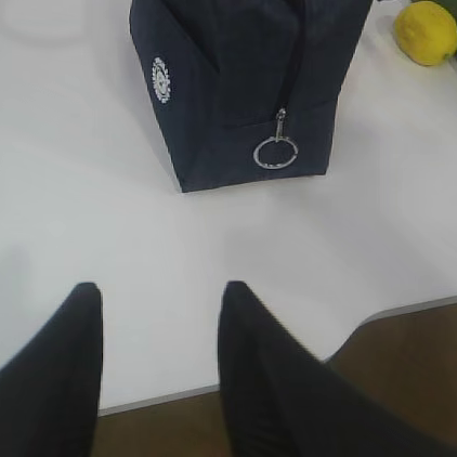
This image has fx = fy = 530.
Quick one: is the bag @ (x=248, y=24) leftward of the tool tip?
no

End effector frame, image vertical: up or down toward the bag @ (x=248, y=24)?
up

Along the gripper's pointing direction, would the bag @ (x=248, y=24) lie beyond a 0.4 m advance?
no

